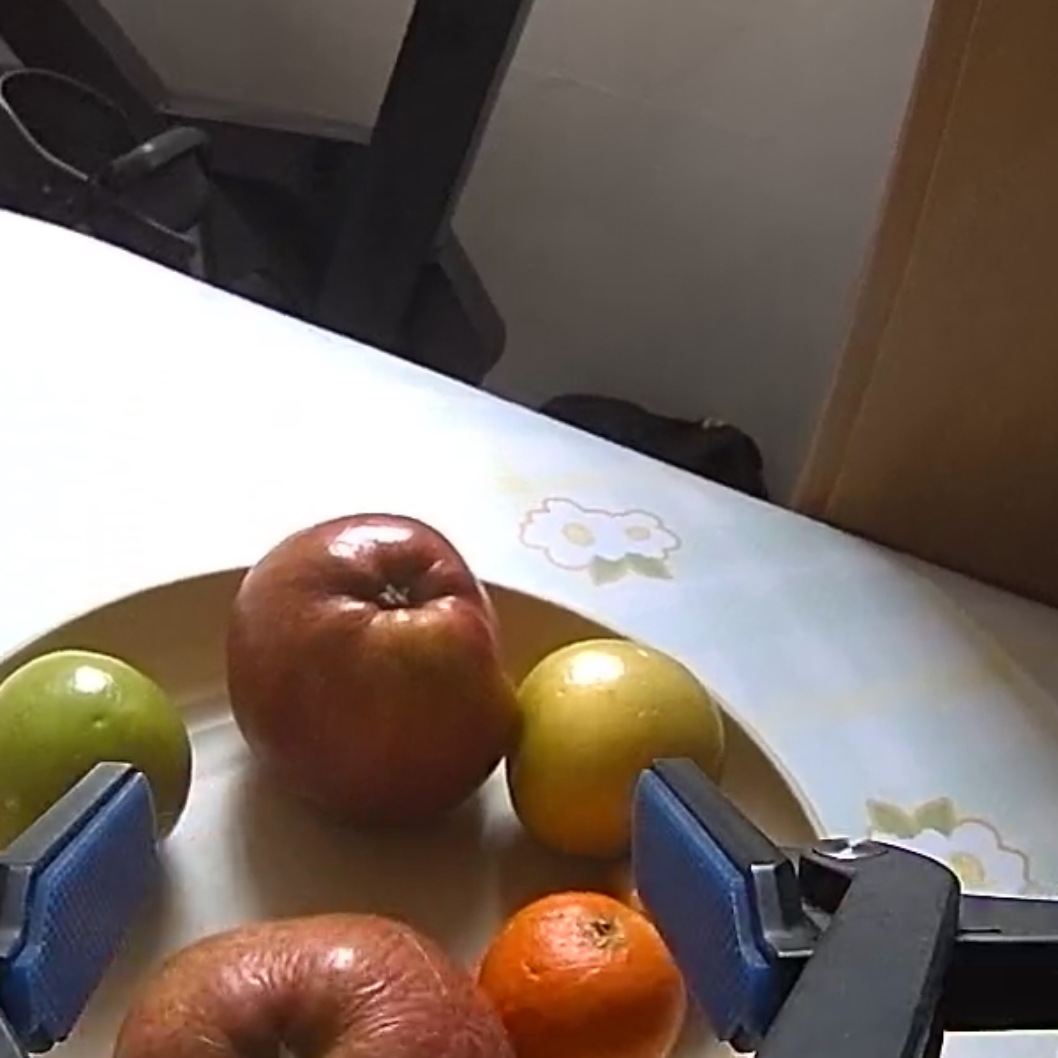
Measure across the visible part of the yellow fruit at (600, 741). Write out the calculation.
True size ≈ 4.5 cm
Edge pixels: (517, 813), (685, 668)
Size in pixels = √((685 − 517)² + (813 − 668)²) = 222 px
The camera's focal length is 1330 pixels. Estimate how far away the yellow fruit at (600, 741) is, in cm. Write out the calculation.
Distance = focal length × true size / size in pixels = 1330 × 4.5 / 222 = 27.0 cm
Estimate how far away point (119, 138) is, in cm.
71.8
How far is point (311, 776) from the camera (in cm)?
26.0
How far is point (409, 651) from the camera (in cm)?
25.2
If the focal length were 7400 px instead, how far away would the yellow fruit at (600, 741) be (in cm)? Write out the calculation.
Distance = focal length × true size / size in pixels = 7400 × 4.5 / 222 = 150.0 cm
